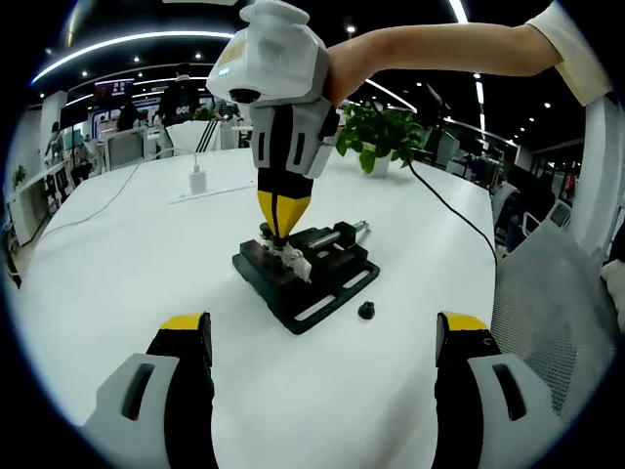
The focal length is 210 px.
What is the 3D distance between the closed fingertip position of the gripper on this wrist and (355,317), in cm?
9.9

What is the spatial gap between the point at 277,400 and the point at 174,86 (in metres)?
2.38

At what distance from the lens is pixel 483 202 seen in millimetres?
810

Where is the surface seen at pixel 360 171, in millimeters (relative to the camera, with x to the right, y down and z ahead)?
(169, -233, 837)

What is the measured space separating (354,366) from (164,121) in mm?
2375

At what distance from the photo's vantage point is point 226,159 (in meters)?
0.75

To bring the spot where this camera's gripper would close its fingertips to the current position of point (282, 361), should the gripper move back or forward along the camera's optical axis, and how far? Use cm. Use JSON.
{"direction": "forward", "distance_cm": 3.1}

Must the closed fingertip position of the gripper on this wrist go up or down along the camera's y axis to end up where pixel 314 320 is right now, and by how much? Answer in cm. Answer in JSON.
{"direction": "down", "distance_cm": 3.3}

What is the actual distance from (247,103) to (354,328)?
0.720 ft

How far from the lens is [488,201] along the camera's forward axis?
34.79 inches

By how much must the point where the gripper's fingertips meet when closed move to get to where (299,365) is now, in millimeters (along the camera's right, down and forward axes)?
(-22, 59, 30)

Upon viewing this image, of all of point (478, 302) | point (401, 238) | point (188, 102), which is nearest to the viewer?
point (478, 302)

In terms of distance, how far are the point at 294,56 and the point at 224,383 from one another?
0.788 ft

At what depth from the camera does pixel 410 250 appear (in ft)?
1.10

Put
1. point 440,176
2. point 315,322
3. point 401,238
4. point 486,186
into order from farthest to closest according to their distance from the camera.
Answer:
1. point 486,186
2. point 440,176
3. point 401,238
4. point 315,322

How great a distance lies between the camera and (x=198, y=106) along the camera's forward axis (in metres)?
1.70

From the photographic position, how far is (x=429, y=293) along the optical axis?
9.51 inches

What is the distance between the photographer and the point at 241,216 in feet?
1.18

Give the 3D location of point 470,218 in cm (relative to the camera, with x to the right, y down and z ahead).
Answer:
(48.7, -2.8, 54.5)

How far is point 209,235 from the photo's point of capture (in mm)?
289

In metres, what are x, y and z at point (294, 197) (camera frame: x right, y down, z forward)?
(-0.022, -0.024, 0.171)

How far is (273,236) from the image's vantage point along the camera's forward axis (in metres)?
0.20

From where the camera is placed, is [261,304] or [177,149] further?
[177,149]

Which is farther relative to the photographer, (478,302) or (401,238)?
(401,238)

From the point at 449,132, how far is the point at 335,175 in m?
5.08

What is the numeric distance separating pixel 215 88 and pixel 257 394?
0.732ft

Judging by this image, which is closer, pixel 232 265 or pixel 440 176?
pixel 232 265
